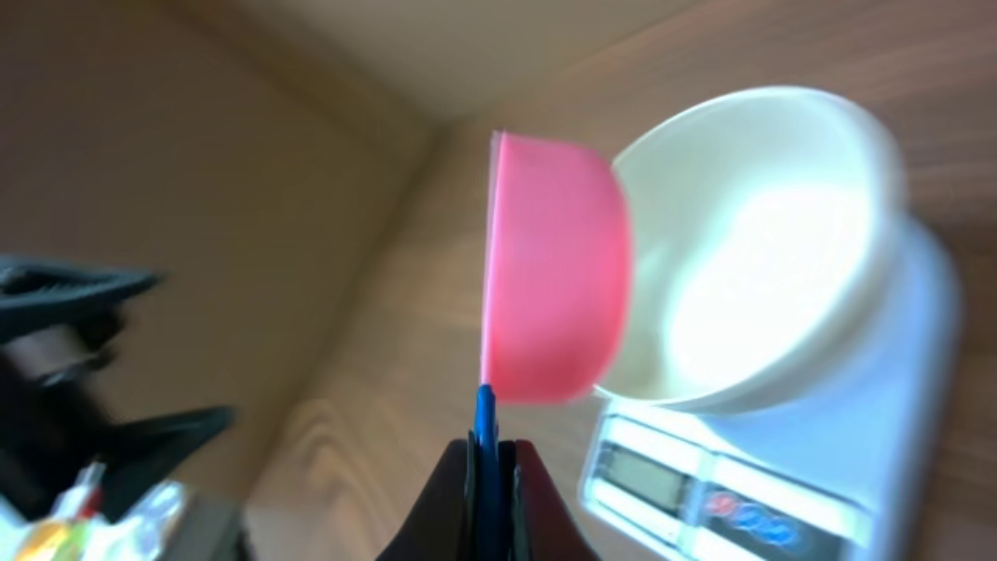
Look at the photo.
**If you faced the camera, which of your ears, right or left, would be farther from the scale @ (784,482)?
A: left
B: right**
B

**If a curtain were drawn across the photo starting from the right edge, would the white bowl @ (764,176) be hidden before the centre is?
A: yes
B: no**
A

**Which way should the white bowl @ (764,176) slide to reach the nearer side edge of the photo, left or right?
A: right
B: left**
A

